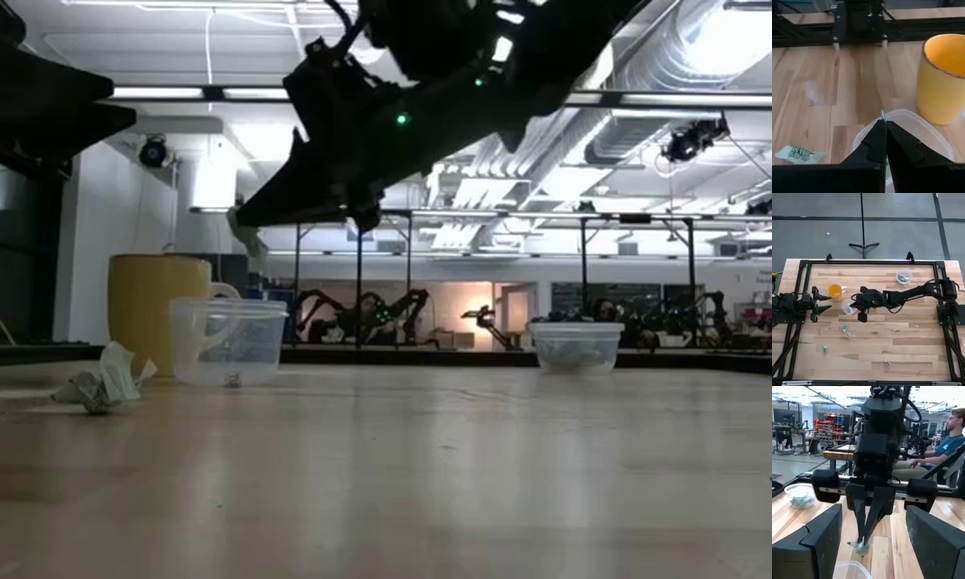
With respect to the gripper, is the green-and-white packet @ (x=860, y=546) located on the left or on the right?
Left
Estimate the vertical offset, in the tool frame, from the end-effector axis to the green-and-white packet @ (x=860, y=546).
Down by 10.3 cm
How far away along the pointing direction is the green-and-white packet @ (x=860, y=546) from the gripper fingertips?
9.4 cm
